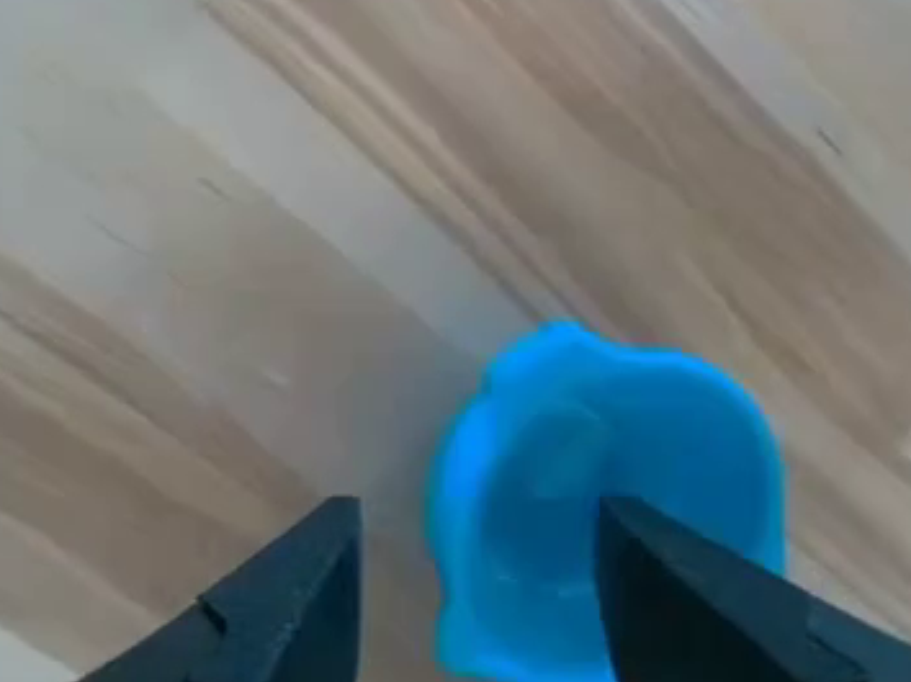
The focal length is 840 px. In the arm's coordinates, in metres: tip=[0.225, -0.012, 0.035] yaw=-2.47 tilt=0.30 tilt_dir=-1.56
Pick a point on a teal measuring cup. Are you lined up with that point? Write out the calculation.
Teal measuring cup: at (533, 492)
Spot straight below the gripper: (414, 448)
Gap right in the picture ≈ 0.020 m
Gap up in the picture ≈ -0.007 m
Picture right, in the arm's axes = (cos(yaw), sin(yaw)) = (cos(-2.47), sin(-2.47)) = (-0.783, -0.622)
Picture up, in the arm's axes = (-sin(yaw), cos(yaw)) = (0.622, -0.783)
Move = gap right · picture right + gap up · picture up = 0.020 · (-0.783, -0.622) + (-0.007) · (0.622, -0.783) = (-0.020, -0.007) m
Goal = tip + move = (0.225, -0.012) + (-0.020, -0.007) = (0.205, -0.019) m
Length of the move = √((-0.020)² + (-0.007)²) = 0.021 m
Lined up (within 0.02 m)? 0.021 ≥ 0.02, so no
